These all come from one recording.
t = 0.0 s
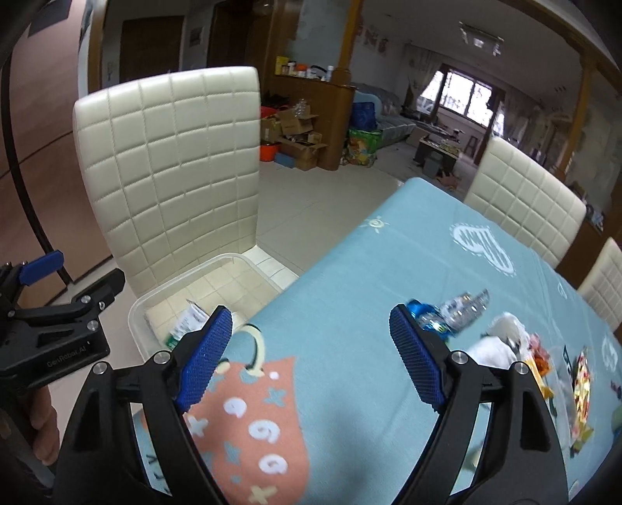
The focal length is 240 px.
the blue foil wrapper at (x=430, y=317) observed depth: 21 cm
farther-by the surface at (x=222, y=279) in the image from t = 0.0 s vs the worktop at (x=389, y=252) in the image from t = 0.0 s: 30 cm
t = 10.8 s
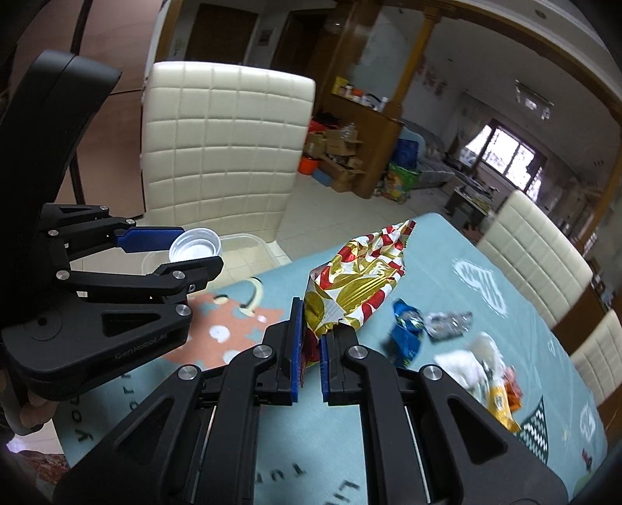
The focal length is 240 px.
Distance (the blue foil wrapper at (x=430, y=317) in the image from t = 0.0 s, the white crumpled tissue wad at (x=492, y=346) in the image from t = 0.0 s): 8 cm
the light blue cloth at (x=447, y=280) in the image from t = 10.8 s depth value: 36 cm
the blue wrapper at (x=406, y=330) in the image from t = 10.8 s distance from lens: 20 cm
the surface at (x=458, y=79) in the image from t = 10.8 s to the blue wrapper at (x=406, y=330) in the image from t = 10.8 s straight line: 571 cm
